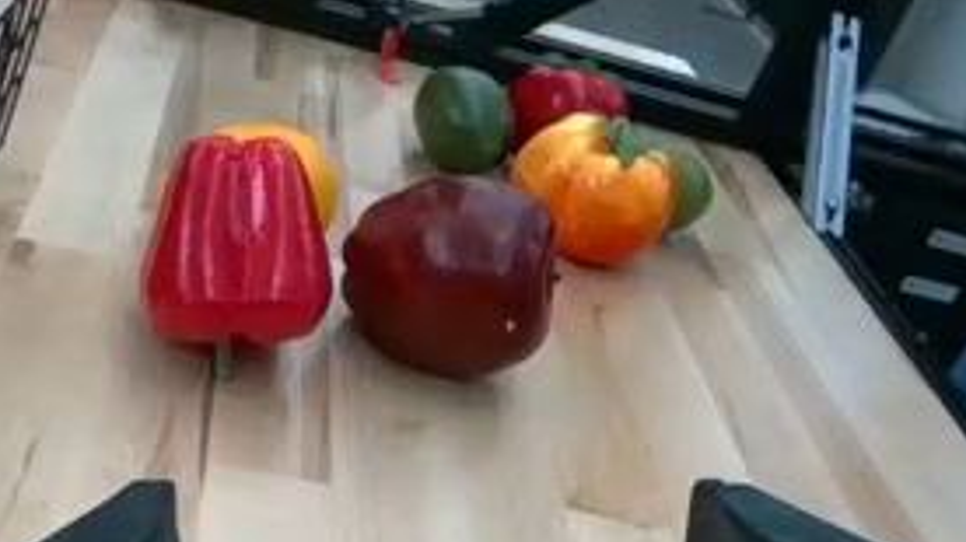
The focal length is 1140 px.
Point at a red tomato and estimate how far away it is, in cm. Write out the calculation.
Position in the image: (554, 92)
Endpoints: (513, 114), (613, 82)
Size in pixels = sqrt((613 - 513)^2 + (114 - 82)^2) = 105 px
Real size ≈ 6.1 cm
Depth = focal length * real size / size in pixels = 1140 * 6.1 / 105 = 66.2 cm
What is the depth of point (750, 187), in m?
0.707
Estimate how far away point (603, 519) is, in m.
0.401
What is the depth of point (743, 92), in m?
0.815
